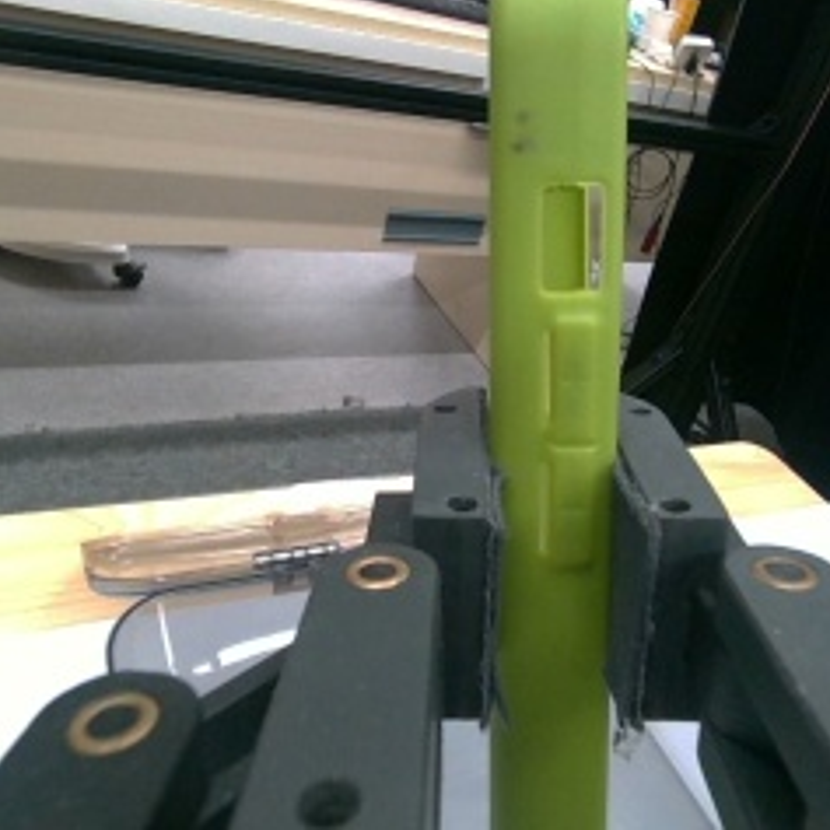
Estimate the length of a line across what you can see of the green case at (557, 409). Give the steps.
True size: about 1.5 cm
Edge pixels: (488, 409), (618, 410)
Size in the image = sqrt((618 - 488)^2 + (410 - 409)^2) = 130 px
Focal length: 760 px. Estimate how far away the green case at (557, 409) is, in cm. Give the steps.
Distance = focal length * true size / size in the image = 760 * 1.5 / 130 = 8.8 cm
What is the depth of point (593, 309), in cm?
8.7
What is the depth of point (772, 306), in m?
1.482
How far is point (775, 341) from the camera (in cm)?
150.1
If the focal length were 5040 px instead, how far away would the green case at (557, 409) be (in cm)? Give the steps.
Distance = focal length * true size / size in the image = 5040 * 1.5 / 130 = 58.2 cm
